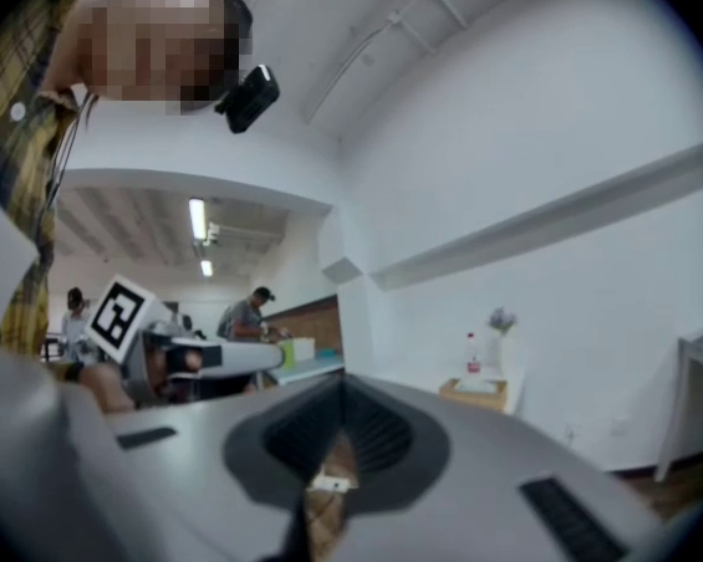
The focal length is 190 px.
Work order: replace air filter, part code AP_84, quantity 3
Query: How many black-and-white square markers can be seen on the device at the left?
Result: There is one black-and-white square marker.
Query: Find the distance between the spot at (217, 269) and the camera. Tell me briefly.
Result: The depth is 4.9 m.
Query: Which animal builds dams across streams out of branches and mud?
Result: The beaver builds dams out of branches and mud.
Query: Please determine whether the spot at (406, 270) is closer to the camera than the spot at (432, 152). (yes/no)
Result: no
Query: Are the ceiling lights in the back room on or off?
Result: On
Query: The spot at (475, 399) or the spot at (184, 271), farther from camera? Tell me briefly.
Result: The spot at (184, 271).
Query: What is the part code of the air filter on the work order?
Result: The part code is AP_84.
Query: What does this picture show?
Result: A wide-angle view from a gripper in a white-walled room, with a person in a yellow plaid shirt close by on the left, people working in the background, and a bottle and a vase of flowers near the right-hand wall.
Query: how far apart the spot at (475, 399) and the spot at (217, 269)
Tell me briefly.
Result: It comes to 6.4 m.
